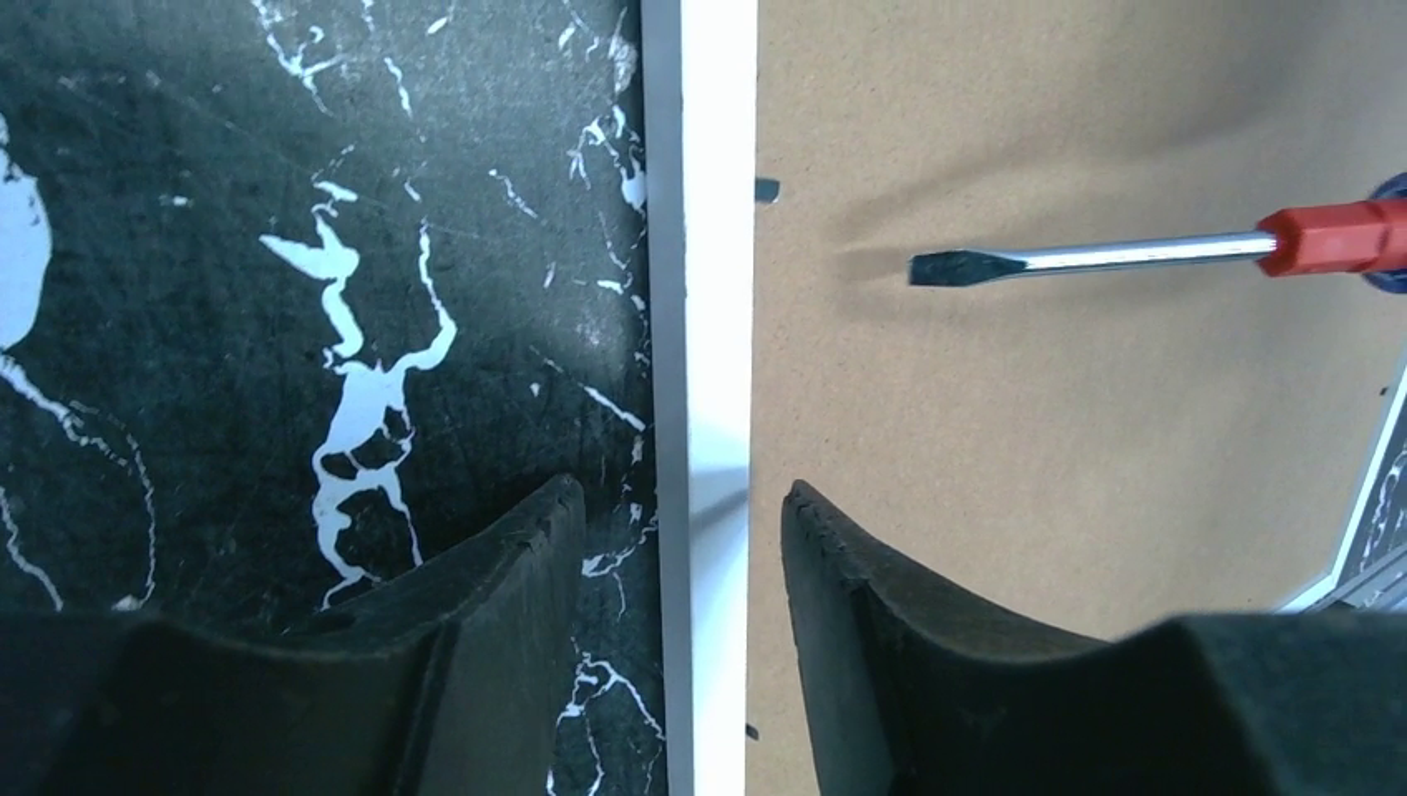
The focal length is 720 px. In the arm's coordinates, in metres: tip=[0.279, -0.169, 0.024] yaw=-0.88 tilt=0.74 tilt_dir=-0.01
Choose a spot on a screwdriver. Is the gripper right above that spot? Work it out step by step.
Screwdriver: pixel (1336, 239)
Spot straight below the gripper: (667, 481)
Error right in the image ≈ 0.108 m
Error up in the image ≈ 0.052 m
Image right, in the arm's axes = (cos(yaw), sin(yaw)) = (cos(-0.88), sin(-0.88)) = (0.637, -0.771)
Image up, in the arm's axes = (-sin(yaw), cos(yaw)) = (0.771, 0.637)
Move = error right · image right + error up · image up = 0.108 · (0.637, -0.771) + 0.052 · (0.771, 0.637) = (0.109, -0.050) m
Goal = tip + move = (0.279, -0.169) + (0.109, -0.050) = (0.388, -0.219) m
Distance to move = √(0.109² + (-0.050)²) = 0.120 m
Lined up (within 0.02 m)? 0.120 ≥ 0.02, so no
